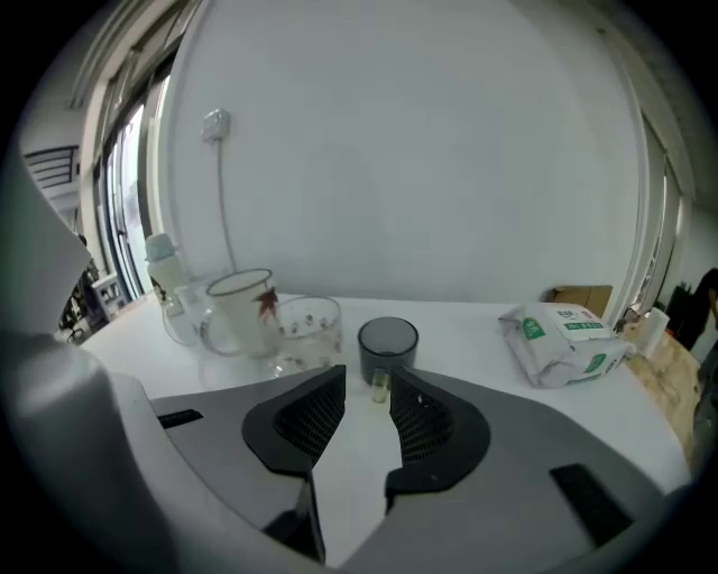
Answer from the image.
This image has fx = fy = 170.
1. I want to know how far point (447,195) is from the camera. (in millimeters) Answer in JSON.
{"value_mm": 350}
2. I want to know how far point (460,331) is from the camera. (in millimeters) Answer in JSON.
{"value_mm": 209}
3. I want to know how far point (417,338) is from the camera. (in millimeters) Answer in JSON.
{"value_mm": 139}
